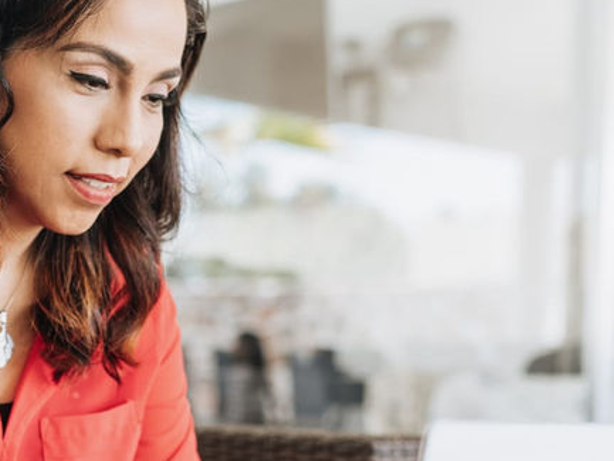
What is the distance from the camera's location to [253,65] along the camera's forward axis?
10.3 feet

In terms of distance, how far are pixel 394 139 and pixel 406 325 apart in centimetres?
43

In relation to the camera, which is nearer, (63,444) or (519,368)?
(63,444)

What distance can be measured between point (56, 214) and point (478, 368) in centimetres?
231

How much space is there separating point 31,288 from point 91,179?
0.69ft

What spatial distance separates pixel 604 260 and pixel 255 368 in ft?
3.43

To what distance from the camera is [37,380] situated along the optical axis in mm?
1396

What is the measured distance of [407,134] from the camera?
3425 millimetres

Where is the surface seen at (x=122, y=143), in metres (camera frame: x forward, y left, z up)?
(1.29, 0.17, 0.08)

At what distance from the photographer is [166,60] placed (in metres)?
1.32

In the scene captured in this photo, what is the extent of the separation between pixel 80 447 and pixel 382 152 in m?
2.05

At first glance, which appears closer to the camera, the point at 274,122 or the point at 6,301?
the point at 6,301

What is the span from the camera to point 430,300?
344 cm

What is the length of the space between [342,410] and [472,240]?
540mm

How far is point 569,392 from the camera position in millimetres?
3695

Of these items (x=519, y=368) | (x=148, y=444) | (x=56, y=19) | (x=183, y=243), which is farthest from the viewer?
(x=519, y=368)

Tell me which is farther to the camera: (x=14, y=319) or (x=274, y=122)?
(x=274, y=122)

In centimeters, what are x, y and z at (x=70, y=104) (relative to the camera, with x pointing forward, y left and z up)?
(129, 21, 11)

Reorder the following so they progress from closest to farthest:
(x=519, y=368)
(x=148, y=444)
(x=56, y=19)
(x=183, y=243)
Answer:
(x=56, y=19)
(x=148, y=444)
(x=183, y=243)
(x=519, y=368)

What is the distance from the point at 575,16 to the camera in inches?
148

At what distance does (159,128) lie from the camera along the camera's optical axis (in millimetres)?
1310

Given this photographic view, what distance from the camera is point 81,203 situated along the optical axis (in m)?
1.31

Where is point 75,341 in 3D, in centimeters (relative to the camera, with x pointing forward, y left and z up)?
(143, 23, -11)
